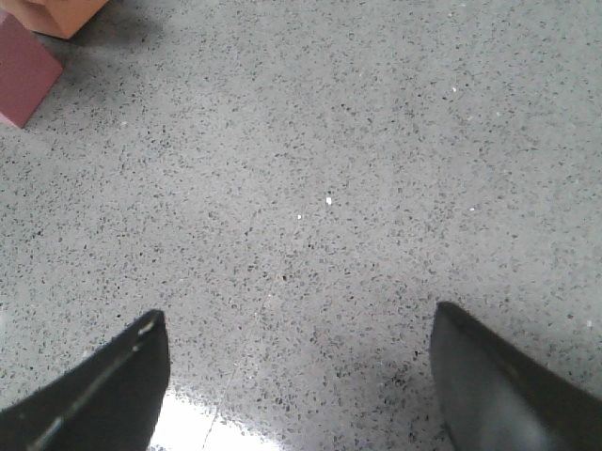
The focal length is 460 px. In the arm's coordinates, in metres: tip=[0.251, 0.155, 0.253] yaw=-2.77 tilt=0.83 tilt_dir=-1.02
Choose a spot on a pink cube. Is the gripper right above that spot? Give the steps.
Pink cube: at (30, 70)
Spot straight below the gripper: (364, 393)
Offset right in the picture ≈ -0.224 m
Offset up in the picture ≈ 0.228 m
Picture right, in the arm's axes = (cos(yaw), sin(yaw)) = (cos(-2.77), sin(-2.77)) = (-0.932, -0.363)
Picture up, in the arm's axes = (-sin(yaw), cos(yaw)) = (0.363, -0.932)
Move = offset right * picture right + offset up * picture up = -0.224 * (-0.932, -0.363) + 0.228 * (0.363, -0.932) = (0.292, -0.131) m
Goal = tip + move = (0.251, 0.155) + (0.292, -0.131) = (0.543, 0.024) m
Distance to move = sqrt(0.292^2 + (-0.131)^2) = 0.320 m
Lined up (within 0.02 m)? 0.320 >= 0.02, so no
